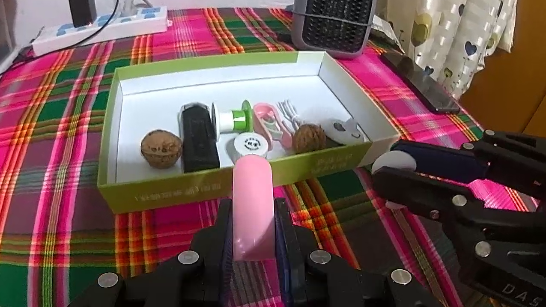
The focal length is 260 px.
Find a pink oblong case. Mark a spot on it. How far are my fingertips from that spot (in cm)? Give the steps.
Where the fingertips would meet: pixel (251, 207), depth ≈ 13.1 cm
Pink oblong case: pixel (252, 204), depth ≈ 10.7 cm
Ahead = object depth − fingertip depth = 10.7 − 13.1 = -2.4 cm
Right of the fingertips ≈ 0.1 cm
Down from the fingertips ≈ -0.8 cm
Distance = √(ahead² + right² + down²) = √((-2.4)² + 0.1² + (-0.8)²) = 2.5 cm
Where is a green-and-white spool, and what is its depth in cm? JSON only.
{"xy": [233, 119], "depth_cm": 21.5}
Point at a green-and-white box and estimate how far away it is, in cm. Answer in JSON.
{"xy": [166, 189], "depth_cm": 16.1}
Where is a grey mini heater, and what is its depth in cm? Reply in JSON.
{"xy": [333, 13], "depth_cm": 32.5}
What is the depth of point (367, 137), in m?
0.249
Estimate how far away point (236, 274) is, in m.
0.149
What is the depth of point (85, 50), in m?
0.347
